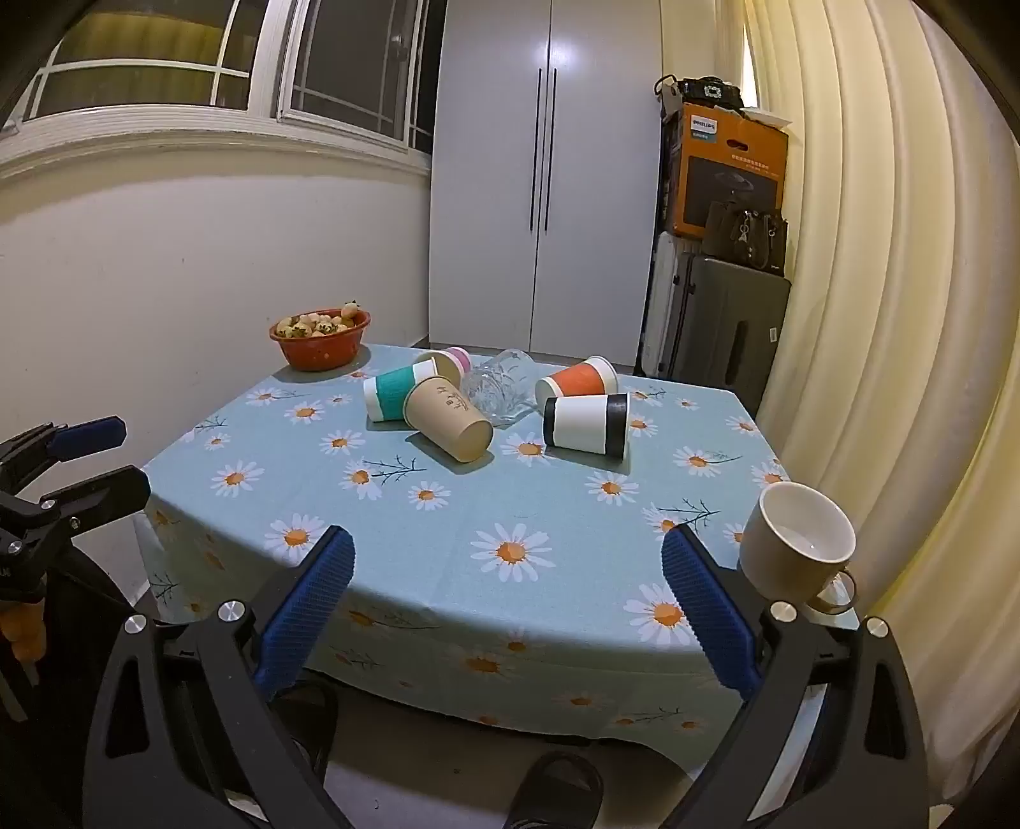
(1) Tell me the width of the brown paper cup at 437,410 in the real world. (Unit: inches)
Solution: about 2.2 in
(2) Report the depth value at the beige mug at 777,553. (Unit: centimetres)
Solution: about 22.3 cm
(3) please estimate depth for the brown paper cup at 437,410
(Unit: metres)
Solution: about 0.402 m
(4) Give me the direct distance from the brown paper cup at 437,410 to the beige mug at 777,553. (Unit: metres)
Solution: about 0.340 m
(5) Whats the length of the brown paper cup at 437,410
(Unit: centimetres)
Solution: about 10.4 cm
